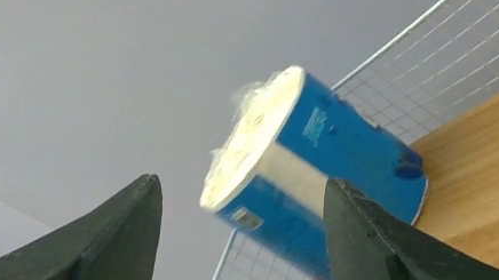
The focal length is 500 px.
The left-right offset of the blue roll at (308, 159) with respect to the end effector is 3.4 centimetres right.
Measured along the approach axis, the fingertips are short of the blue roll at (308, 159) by 7.9 centimetres.
